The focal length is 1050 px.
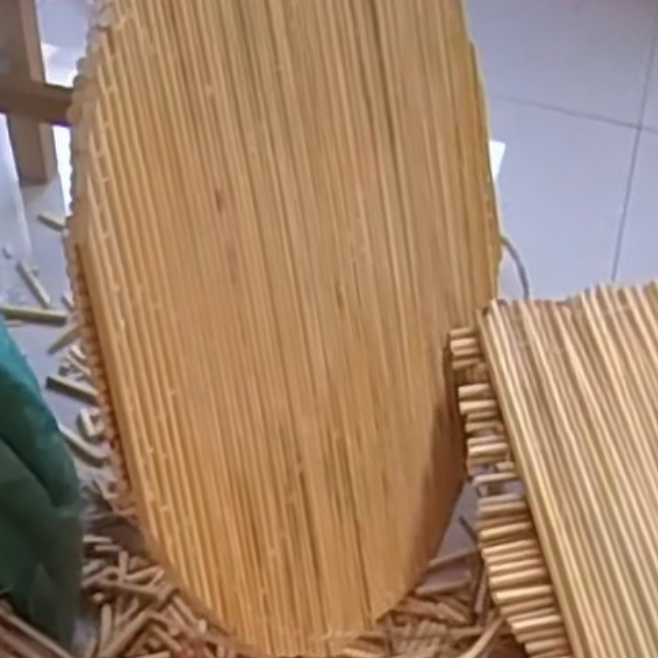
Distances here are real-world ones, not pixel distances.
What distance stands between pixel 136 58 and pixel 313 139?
0.633ft

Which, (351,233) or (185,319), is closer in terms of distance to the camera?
(185,319)

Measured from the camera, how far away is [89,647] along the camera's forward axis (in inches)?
31.96

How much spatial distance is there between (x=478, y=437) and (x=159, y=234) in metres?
0.425

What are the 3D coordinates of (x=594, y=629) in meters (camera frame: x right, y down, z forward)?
(0.202, 0.230, 0.821)

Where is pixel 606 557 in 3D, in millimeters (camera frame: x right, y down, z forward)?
(218, 180, 848)

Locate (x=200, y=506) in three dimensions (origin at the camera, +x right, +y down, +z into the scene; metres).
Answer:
(-0.075, 0.103, 0.605)

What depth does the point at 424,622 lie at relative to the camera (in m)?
0.877

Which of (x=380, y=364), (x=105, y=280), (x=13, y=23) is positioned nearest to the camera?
(x=105, y=280)

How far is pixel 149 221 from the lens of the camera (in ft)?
1.846

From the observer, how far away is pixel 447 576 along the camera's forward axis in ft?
2.991

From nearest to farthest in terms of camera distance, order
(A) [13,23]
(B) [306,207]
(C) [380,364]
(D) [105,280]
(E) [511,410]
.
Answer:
1. (D) [105,280]
2. (B) [306,207]
3. (C) [380,364]
4. (E) [511,410]
5. (A) [13,23]

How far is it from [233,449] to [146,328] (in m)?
0.112

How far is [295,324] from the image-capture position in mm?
699

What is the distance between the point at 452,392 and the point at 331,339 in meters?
0.217

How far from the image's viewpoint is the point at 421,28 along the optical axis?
873 millimetres

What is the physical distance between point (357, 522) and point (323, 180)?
9.98 inches

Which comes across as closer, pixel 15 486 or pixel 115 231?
pixel 115 231

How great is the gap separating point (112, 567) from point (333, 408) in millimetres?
251

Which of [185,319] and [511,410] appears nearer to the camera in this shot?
[185,319]

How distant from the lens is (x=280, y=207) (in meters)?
0.678

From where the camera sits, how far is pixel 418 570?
89.0 centimetres

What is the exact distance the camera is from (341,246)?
0.756 metres
